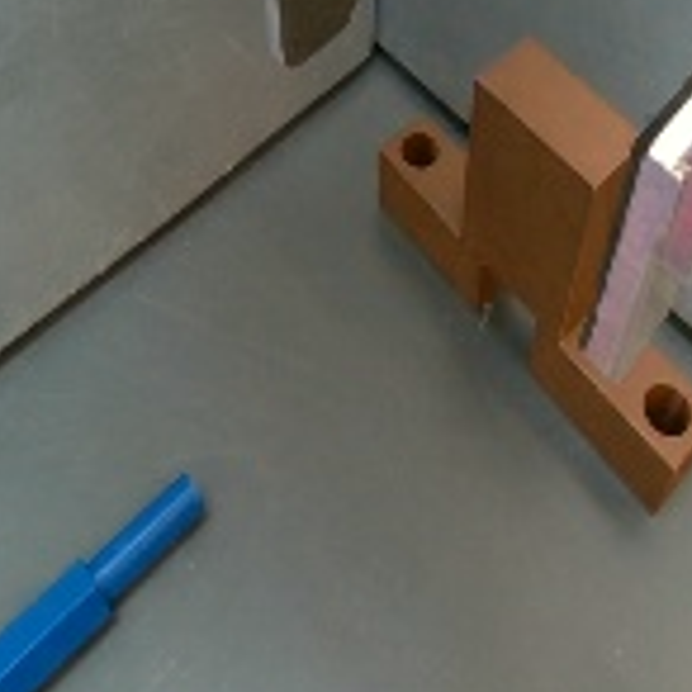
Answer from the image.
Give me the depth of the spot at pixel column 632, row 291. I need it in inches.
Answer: 4.6 in.
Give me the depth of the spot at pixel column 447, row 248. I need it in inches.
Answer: 13.8 in.
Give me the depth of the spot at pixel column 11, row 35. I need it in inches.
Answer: 13.5 in.
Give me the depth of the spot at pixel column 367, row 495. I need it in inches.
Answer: 12.5 in.
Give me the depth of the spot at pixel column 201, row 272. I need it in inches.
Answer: 14.8 in.
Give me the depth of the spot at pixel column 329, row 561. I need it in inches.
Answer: 12.0 in.
